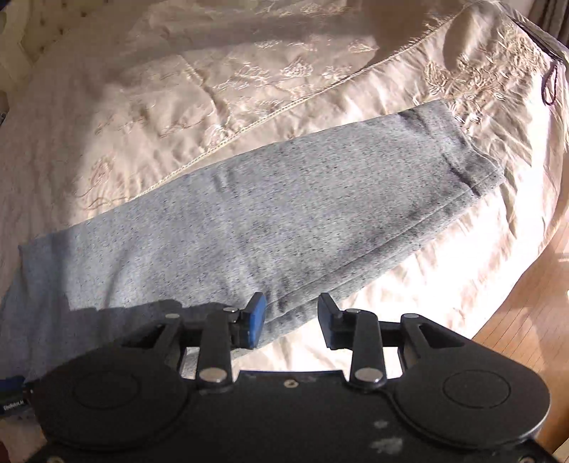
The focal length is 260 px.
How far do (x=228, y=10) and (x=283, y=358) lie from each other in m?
0.770

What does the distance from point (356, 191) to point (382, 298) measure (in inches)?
4.17

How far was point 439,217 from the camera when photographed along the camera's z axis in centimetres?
23.0

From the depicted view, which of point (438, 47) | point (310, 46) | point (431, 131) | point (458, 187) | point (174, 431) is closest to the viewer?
point (174, 431)

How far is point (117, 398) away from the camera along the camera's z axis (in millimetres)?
40

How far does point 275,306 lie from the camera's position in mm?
222

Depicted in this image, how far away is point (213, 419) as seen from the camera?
0.140 ft

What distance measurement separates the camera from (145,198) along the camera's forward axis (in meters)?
0.279

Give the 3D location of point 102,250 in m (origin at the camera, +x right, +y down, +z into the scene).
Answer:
(-0.220, 0.018, 0.255)

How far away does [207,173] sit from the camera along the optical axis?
0.281m

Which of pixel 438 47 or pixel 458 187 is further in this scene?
pixel 438 47

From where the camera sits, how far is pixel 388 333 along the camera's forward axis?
8.7cm

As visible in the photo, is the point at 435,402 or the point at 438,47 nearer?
the point at 435,402

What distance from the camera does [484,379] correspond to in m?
0.045

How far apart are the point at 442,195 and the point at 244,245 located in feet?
0.675

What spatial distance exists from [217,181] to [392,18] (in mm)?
463

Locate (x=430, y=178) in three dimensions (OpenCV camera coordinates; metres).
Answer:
(0.149, -0.061, 0.248)

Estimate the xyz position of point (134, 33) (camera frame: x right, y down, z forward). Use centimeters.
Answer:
(-51.3, -66.7, 56.8)

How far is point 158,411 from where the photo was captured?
4.0 centimetres

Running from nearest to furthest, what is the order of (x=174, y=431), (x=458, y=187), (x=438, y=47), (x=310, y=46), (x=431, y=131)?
(x=174, y=431), (x=458, y=187), (x=431, y=131), (x=438, y=47), (x=310, y=46)

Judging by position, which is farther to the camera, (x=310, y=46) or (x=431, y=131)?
(x=310, y=46)

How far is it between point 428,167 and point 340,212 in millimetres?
115

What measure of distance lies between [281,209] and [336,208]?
52 millimetres
